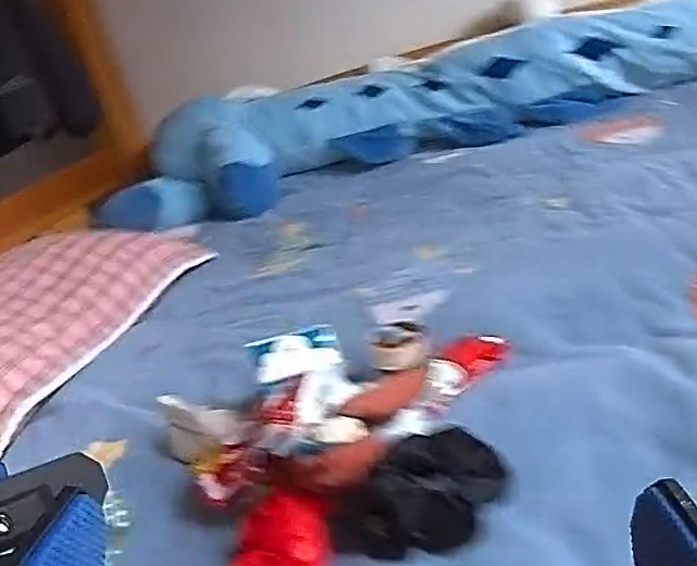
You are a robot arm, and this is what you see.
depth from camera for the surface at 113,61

1.46 meters

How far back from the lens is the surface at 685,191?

0.67 meters

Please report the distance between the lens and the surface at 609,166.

0.83 meters

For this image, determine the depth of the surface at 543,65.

1.10 meters

